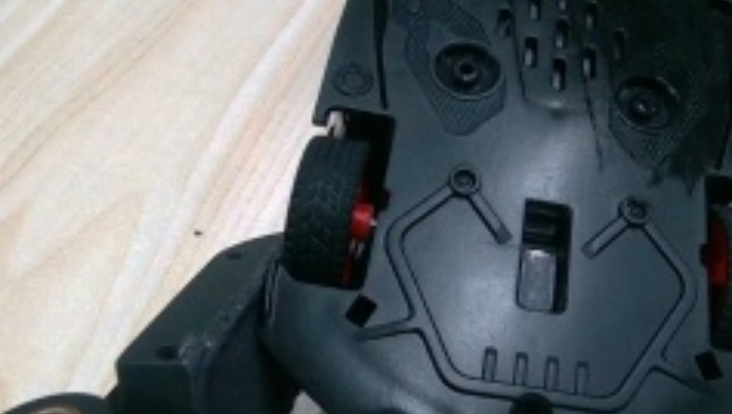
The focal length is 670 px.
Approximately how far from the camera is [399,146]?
0.083m

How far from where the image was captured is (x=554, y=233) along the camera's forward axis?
78 millimetres

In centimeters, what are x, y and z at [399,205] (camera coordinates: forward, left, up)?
(8.0, -0.4, 0.0)

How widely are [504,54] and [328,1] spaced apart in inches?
3.46

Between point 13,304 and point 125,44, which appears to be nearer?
point 13,304

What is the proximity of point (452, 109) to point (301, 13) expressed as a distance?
0.091 meters

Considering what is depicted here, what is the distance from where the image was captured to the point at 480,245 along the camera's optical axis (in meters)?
0.076

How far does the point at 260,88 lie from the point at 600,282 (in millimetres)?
100

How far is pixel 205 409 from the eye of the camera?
6.7cm

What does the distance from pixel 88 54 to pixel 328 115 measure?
0.348ft

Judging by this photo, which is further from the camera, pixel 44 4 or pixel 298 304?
pixel 44 4

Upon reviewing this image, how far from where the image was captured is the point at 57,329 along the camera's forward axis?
13.1cm

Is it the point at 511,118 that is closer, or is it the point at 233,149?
the point at 511,118

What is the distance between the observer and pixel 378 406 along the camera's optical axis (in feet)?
0.234

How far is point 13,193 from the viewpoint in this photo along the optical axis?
0.496ft

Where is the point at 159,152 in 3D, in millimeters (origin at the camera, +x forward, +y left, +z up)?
(149, 43, 11)

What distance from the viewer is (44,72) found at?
0.559ft

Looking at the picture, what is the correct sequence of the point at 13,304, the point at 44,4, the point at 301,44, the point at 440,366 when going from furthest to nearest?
the point at 44,4
the point at 301,44
the point at 13,304
the point at 440,366

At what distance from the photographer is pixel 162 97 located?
15.8 centimetres

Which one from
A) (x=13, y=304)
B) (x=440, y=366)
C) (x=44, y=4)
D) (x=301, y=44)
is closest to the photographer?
(x=440, y=366)

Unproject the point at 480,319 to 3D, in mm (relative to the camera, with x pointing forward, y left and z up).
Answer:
(73, -13, -12)

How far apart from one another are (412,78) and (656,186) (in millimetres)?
33

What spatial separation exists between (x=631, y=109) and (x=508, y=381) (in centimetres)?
3.8
